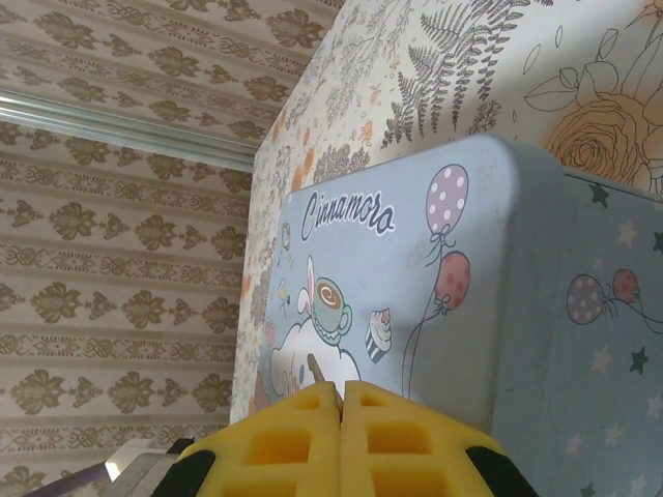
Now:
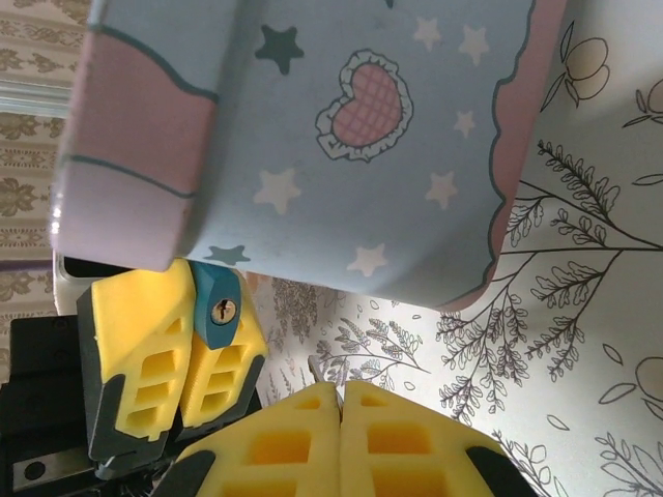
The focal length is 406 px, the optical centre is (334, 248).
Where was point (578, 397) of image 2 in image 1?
out of view
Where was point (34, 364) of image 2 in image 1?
out of view
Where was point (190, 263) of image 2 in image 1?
out of view
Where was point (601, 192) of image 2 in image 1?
out of view
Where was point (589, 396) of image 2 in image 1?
out of view
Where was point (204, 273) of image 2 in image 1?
out of view
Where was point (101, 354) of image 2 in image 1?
out of view
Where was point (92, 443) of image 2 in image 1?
out of view
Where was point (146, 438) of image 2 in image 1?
out of view
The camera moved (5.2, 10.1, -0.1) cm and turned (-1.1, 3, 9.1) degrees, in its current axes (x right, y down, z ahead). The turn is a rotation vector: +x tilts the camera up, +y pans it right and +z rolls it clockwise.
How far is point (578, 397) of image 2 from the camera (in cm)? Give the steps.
Same point in image 1: out of view, so can't triangulate
Depth ≈ 9.3 cm
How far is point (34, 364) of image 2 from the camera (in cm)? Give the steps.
Same point in image 1: out of view, so can't triangulate
Depth ≈ 15.3 cm
